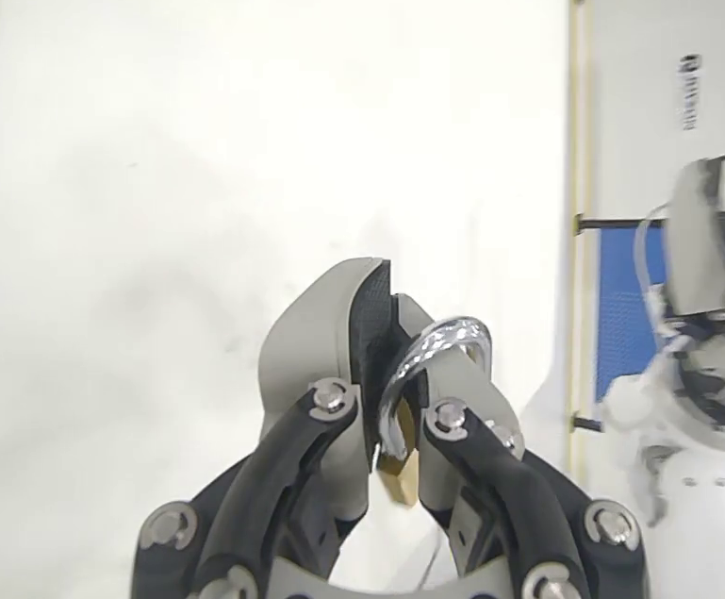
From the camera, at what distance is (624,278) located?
2.618 m

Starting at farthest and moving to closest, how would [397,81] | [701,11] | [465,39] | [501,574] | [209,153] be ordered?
[701,11], [465,39], [397,81], [209,153], [501,574]

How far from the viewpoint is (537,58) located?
452 millimetres

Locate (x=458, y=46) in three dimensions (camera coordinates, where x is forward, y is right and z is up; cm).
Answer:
(33.0, 7.1, 18.9)

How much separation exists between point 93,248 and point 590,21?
122.88 inches

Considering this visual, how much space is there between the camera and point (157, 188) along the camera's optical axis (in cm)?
17.8

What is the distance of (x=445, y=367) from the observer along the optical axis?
113mm

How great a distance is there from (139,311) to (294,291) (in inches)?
3.08

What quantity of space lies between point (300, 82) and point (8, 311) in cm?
15.6

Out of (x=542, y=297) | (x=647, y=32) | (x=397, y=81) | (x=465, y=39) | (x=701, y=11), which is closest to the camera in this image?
(x=397, y=81)

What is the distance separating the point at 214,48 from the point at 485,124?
25.5cm

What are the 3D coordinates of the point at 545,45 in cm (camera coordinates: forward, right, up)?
(46.4, 19.5, 27.2)

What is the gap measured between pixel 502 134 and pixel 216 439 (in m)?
0.350

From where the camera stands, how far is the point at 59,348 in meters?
0.159

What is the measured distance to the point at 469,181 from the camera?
0.369 meters

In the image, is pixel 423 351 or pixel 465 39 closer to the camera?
pixel 423 351

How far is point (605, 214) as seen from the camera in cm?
262.7

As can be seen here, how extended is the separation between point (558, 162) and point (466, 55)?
0.268 m

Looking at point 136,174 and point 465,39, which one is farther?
point 465,39

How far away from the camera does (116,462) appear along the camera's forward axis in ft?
0.586

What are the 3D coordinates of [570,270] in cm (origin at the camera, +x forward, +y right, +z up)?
(272.7, 130.7, 18.4)

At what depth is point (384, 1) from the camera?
0.261 metres

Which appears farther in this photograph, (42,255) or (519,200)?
(519,200)
